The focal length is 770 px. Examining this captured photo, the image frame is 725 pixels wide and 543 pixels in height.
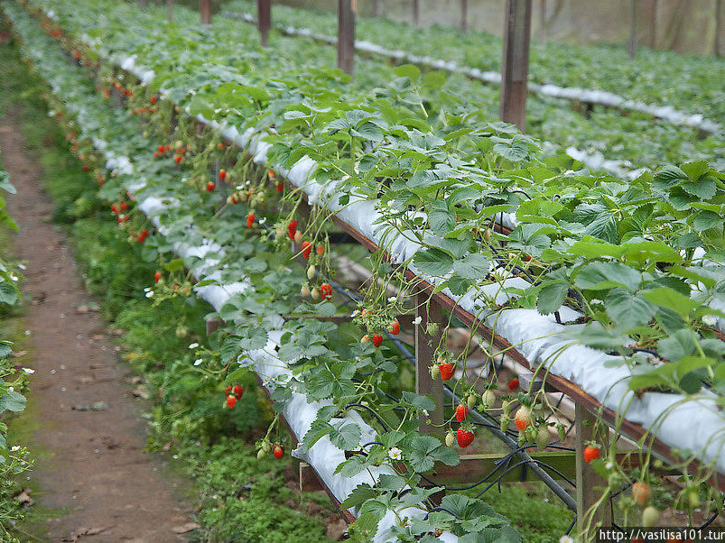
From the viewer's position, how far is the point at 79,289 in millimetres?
6326

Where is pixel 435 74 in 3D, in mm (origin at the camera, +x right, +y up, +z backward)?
(389, 1049, -4088)

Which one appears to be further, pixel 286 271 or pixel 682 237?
pixel 286 271

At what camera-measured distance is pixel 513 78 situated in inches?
191

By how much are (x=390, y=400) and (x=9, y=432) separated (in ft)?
7.31

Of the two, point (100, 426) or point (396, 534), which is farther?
point (100, 426)

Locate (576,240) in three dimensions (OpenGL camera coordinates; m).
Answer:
(0.62, 0.09, -2.21)

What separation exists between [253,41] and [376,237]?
9.66 metres

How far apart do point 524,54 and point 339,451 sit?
118 inches

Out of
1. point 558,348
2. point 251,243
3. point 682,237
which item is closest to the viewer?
point 558,348

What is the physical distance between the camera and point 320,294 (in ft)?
12.1

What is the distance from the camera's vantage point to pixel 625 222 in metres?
2.33

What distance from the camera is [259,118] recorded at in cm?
419

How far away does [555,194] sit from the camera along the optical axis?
107 inches

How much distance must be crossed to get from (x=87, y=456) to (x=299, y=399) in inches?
60.7

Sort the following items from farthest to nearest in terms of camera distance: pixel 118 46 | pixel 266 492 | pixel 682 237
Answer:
pixel 118 46
pixel 266 492
pixel 682 237

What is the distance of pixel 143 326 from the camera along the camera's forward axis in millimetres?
5530

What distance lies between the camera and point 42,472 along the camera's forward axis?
395 cm

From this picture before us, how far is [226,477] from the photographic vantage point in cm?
397

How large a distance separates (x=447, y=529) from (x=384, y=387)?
1.04 m

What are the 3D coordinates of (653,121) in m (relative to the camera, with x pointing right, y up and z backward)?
(2.91, 1.51, -7.69)

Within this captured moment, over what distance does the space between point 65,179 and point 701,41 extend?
23.2 m
